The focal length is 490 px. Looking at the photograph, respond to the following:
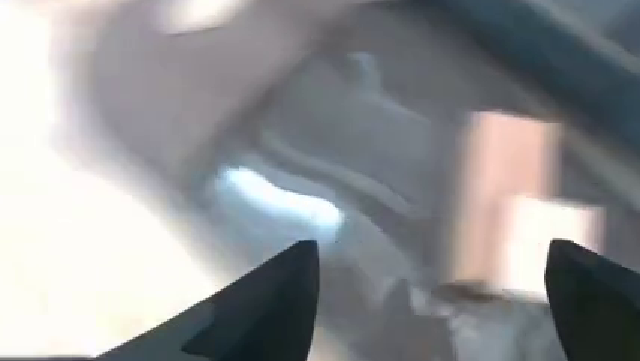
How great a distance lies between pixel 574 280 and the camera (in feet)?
0.283

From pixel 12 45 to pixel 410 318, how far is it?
0.186 metres

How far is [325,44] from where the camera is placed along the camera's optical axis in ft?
0.694

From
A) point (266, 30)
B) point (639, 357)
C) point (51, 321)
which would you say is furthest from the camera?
point (266, 30)

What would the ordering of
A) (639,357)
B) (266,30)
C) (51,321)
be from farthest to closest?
(266,30) > (51,321) > (639,357)

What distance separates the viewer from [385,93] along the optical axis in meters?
0.207

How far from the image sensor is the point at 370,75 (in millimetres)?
209

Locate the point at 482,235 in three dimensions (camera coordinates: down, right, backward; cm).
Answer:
(1.8, 5.3, -15.4)

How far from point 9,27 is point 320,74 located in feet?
0.397

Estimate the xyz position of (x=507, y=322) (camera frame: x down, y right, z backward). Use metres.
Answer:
(0.056, 0.074, -0.184)

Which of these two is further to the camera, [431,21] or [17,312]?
[431,21]

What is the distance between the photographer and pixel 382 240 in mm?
191

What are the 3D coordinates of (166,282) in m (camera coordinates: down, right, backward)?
(0.037, -0.054, -0.185)

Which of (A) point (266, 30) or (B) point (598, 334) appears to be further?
(A) point (266, 30)

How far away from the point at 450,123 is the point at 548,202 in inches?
2.61

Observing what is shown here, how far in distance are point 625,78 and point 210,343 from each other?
19.4cm

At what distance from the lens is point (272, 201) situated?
19.4 centimetres

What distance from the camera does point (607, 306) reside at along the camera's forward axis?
7.5 cm

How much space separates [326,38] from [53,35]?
10.7cm

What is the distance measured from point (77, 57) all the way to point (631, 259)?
24.1 centimetres

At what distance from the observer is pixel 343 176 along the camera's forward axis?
7.76 inches

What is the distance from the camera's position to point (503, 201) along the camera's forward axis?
0.512ft

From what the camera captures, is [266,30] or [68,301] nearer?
[68,301]
